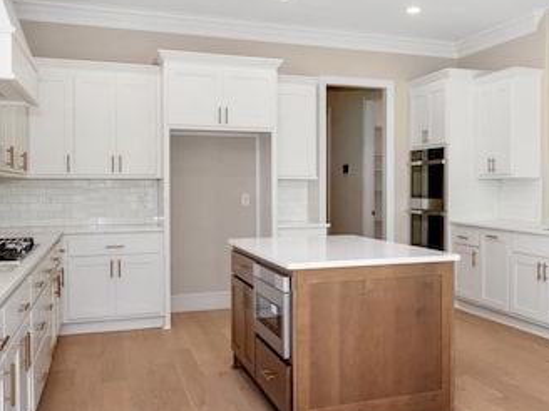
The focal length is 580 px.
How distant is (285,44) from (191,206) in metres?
1.92

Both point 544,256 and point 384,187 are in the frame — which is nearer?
point 544,256

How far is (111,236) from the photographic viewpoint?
16.4 ft

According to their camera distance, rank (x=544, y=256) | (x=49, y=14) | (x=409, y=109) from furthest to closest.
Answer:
(x=409, y=109), (x=49, y=14), (x=544, y=256)

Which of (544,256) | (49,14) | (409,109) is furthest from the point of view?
(409,109)

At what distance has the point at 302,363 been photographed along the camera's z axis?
9.10ft

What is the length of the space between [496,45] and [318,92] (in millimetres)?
1882

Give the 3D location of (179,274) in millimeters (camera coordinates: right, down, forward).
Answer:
(-911, 677, 5788)

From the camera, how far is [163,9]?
5.43 metres

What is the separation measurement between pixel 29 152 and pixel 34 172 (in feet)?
0.55

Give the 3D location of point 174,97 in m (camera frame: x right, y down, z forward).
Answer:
(-0.84, -0.92, 5.06)

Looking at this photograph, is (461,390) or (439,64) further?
(439,64)

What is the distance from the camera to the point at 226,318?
5485mm

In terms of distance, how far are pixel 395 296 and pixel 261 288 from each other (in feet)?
2.46

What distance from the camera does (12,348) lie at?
2.43 meters

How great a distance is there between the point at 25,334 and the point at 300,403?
131 centimetres

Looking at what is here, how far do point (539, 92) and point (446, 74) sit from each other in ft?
3.02

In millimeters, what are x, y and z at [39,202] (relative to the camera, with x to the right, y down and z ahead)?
(-2036, -23, 5256)

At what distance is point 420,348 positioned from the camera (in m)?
2.95

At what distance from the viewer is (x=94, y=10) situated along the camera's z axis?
5394mm

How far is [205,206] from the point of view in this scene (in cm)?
581

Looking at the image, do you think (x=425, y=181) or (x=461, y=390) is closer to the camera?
(x=461, y=390)

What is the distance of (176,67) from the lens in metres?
5.06
